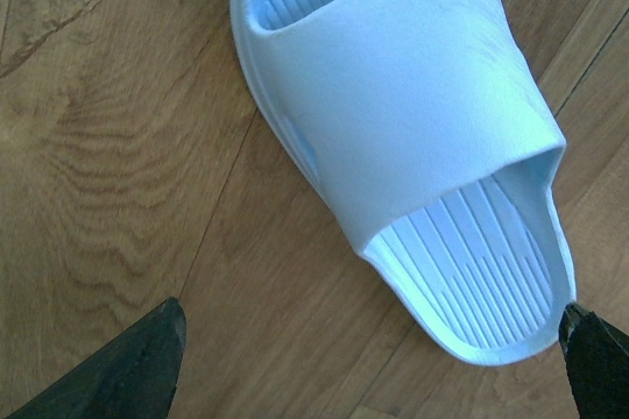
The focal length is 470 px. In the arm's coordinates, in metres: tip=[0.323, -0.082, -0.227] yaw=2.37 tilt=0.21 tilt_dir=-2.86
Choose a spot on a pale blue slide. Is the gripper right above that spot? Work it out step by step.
Pale blue slide: pixel (398, 83)
Spot straight below the gripper: (327, 203)
Error right in the image ≈ 0.020 m
Error up in the image ≈ 0.046 m
Image right, in the arm's axes = (cos(yaw), sin(yaw)) = (cos(2.37), sin(2.37)) = (-0.717, 0.697)
Image up, in the arm's axes = (-sin(yaw), cos(yaw)) = (-0.697, -0.717)
Move = error right × image right + error up × image up = 0.020 × (-0.717, 0.697) + 0.046 × (-0.697, -0.717) = (-0.046, -0.019) m
Target = tip + move = (0.323, -0.082) + (-0.046, -0.019) = (0.277, -0.101) m
Distance to move = √((-0.046)² + (-0.019)²) = 0.050 m
Lined up (within 0.02 m)? 0.050 ≥ 0.02, so no
